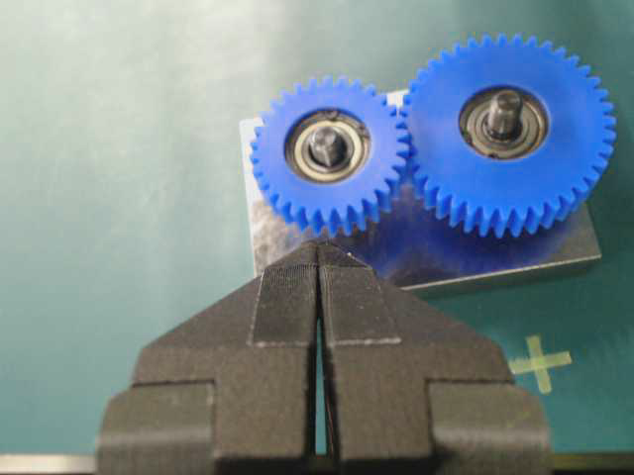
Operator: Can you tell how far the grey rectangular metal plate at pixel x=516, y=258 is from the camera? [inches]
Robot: 10.7 inches
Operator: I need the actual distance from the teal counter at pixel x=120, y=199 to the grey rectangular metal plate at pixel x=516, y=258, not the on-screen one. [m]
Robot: 0.195 meters
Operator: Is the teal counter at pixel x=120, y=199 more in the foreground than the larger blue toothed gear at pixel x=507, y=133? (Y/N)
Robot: N
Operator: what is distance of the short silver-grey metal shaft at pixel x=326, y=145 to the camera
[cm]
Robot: 23.4 centimeters
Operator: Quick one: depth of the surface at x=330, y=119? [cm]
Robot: 24.6 centimeters
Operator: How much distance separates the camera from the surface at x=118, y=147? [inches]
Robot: 13.4 inches
